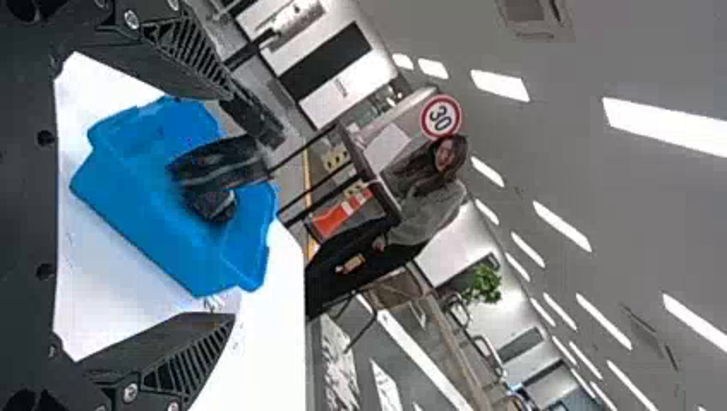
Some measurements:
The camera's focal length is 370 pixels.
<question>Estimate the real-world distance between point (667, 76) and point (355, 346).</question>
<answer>2.83 m</answer>
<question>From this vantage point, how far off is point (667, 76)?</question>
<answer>2.24 m</answer>
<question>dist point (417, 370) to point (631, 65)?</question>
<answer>3.56 m</answer>
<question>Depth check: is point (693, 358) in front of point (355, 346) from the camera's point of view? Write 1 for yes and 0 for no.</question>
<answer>0</answer>
